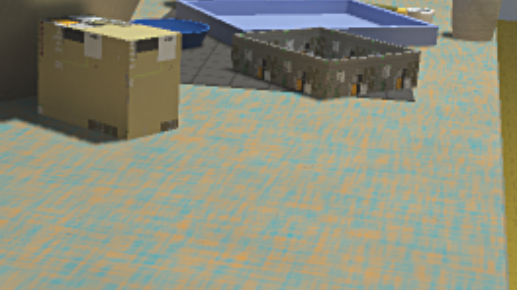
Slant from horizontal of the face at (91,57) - 90 degrees
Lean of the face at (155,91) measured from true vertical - 0 degrees
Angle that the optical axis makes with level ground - 16 degrees
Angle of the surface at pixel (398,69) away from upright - 0 degrees
